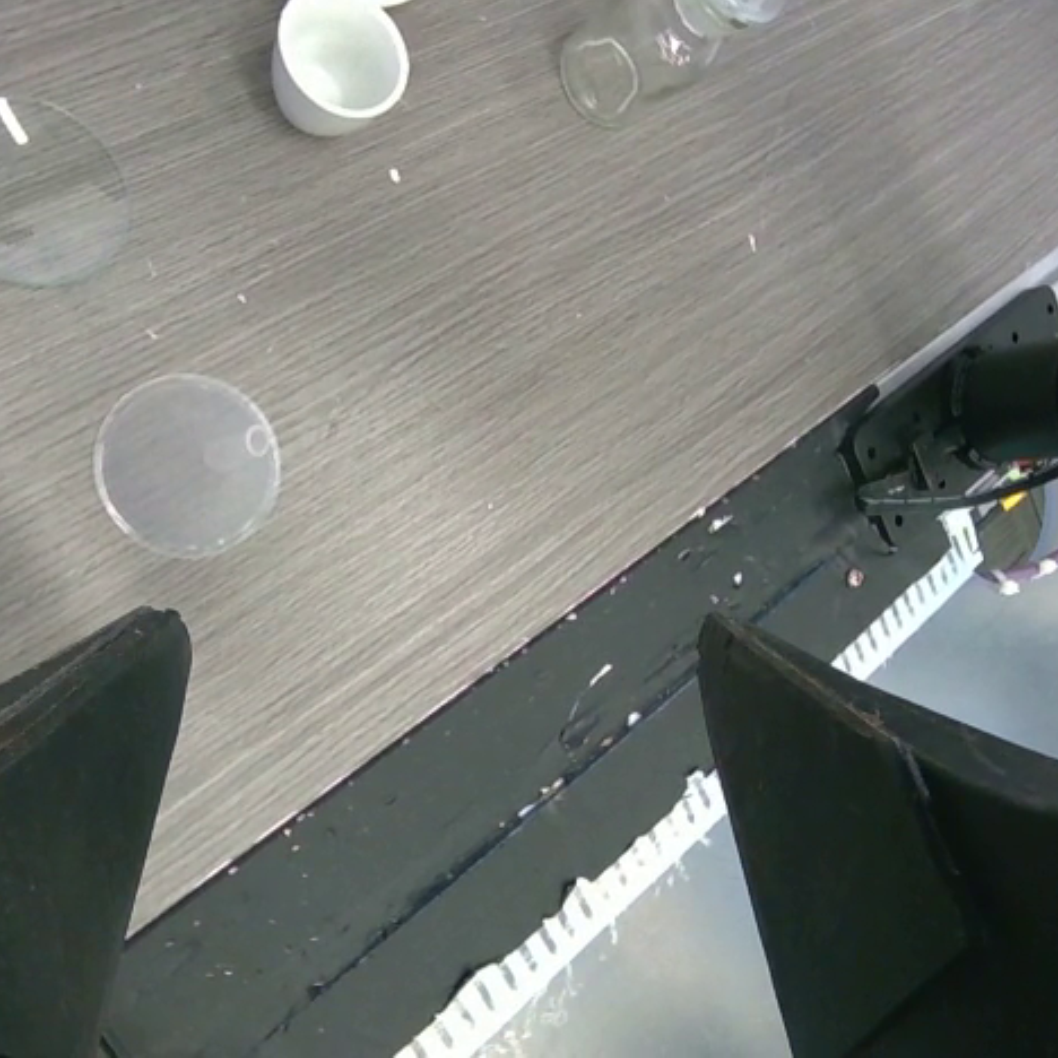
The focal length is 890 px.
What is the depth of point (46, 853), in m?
0.10
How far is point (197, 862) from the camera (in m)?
0.31
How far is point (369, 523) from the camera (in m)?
0.34
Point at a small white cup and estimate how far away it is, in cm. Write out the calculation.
Position in the image: (340, 57)
Endpoints: (273, 51), (409, 76)
Size in pixels = sqrt((409 - 273)**2 + (76 - 51)**2) = 138 px
True size ~ 4.7 cm
Distance from the camera = focal length * true size / size in pixels = 890 * 4.7 / 138 = 30.3 cm
